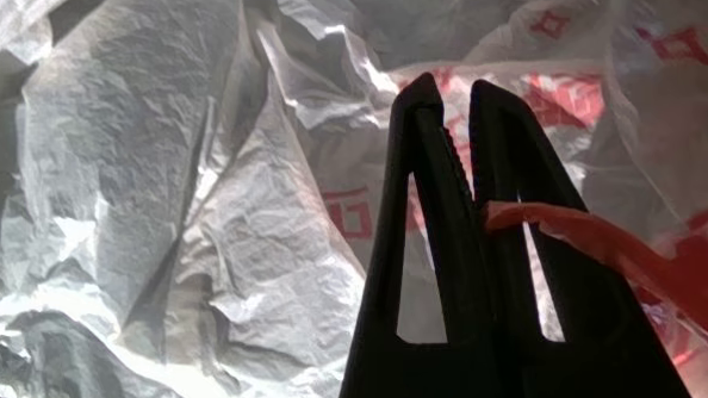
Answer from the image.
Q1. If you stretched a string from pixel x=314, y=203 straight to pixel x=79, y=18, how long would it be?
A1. 0.105 m

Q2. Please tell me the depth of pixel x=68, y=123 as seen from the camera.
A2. 0.253 m

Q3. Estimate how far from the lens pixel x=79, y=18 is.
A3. 0.263 m

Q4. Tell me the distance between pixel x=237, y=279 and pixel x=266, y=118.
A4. 0.058 m

